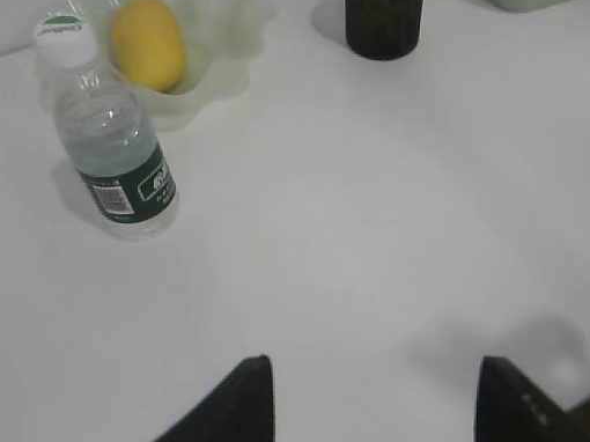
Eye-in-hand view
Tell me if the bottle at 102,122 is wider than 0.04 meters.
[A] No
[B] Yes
B
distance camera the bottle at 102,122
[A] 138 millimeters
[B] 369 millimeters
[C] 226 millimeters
B
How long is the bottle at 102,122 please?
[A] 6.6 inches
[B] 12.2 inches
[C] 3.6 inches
A
